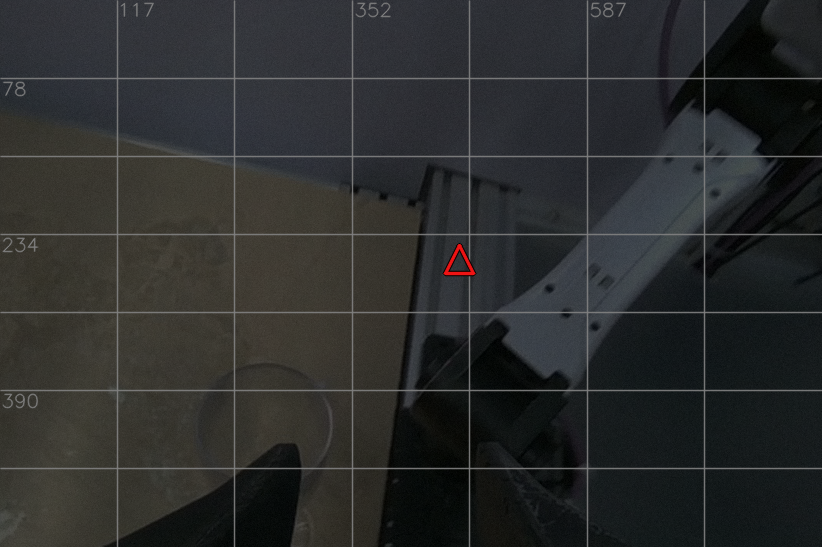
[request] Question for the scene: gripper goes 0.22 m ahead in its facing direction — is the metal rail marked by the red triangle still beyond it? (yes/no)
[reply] yes
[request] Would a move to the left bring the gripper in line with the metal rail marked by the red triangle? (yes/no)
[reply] no
